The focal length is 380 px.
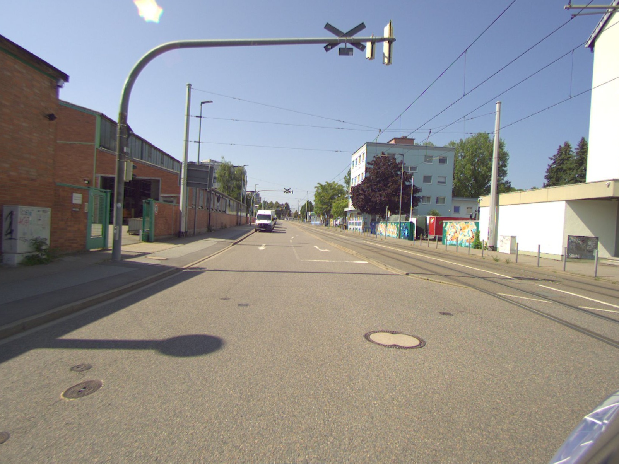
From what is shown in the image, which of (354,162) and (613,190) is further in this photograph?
(354,162)

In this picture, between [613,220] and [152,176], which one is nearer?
[613,220]

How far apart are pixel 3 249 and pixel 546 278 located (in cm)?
1487

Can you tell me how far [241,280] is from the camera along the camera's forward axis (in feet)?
31.4

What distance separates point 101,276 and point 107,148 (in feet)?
71.1

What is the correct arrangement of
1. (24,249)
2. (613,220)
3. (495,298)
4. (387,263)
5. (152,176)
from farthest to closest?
(152,176), (613,220), (387,263), (24,249), (495,298)

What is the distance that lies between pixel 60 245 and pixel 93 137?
17.3 m

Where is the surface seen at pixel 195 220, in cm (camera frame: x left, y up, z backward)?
(865, 80, -2883)

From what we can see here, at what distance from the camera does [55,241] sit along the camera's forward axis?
1070cm

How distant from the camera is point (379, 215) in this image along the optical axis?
5289 cm

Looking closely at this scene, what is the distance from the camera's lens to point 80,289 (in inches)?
272

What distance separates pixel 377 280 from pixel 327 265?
11.9 ft

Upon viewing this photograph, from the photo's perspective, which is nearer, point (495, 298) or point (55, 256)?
point (495, 298)

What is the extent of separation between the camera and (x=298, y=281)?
965 cm

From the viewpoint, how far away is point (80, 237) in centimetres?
1187

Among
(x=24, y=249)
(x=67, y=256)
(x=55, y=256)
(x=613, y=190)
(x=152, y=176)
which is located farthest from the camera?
(x=152, y=176)

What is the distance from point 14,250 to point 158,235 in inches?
438

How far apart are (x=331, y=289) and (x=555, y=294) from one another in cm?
510

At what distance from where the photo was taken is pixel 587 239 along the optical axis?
18986 millimetres

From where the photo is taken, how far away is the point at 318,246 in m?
23.5

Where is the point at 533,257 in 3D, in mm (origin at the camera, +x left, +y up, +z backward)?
(-11320, -1235, -20118)

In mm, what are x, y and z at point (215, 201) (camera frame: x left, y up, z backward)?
(9312, 2929, -37433)

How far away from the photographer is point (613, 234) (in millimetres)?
18706
